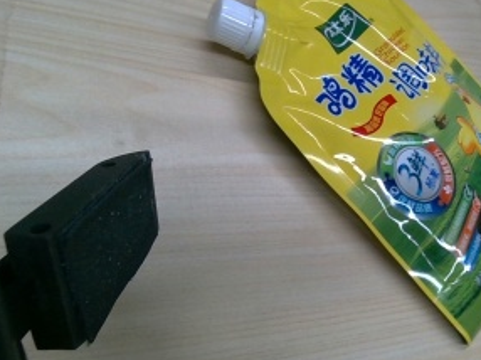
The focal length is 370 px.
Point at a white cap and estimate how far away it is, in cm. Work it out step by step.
Location: (236, 21)
Edge pixels: (210, 13), (262, 38)
Span in the image = √((262 - 210)² + (38 - 13)²) = 58 px
Actual span ≈ 2.5 cm
Distance from the camera = focal length · actual span / span in the image = 370 · 2.5 / 58 = 15.9 cm
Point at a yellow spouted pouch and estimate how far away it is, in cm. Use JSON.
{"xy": [394, 123], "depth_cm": 17.8}
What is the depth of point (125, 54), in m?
0.158
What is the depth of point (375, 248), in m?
0.173
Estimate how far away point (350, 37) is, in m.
0.188
